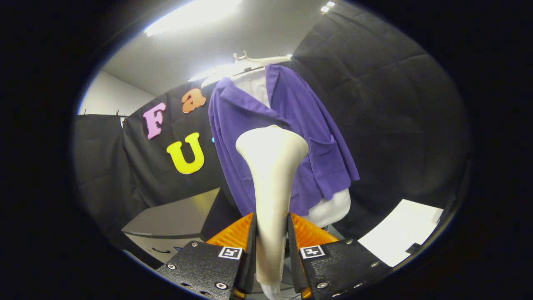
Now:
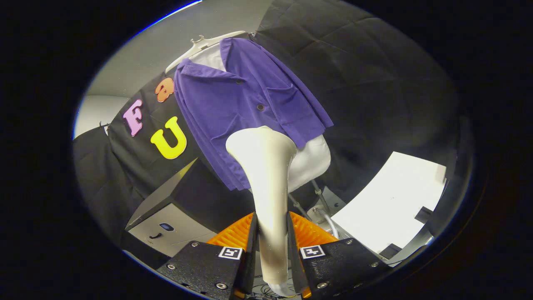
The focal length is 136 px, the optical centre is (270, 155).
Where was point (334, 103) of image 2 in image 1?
[358, 148]
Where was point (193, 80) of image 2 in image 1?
[232, 108]
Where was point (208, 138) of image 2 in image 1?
[239, 177]
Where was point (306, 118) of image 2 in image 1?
[338, 172]
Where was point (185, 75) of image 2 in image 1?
[225, 100]
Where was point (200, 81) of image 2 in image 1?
[240, 111]
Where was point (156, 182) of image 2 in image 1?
[164, 192]
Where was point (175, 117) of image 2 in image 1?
[196, 134]
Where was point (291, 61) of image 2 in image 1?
[323, 98]
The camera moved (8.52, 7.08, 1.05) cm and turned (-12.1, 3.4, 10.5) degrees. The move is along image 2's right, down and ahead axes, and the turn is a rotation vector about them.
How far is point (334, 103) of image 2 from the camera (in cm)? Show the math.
Same point in image 1: (358, 148)
Lens distortion: too large to triangulate
Depth by eye ≈ 76.4 cm
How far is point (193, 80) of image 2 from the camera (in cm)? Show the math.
Same point in image 1: (232, 108)
Lens distortion: too large to triangulate
Depth by eye ≈ 34.0 cm
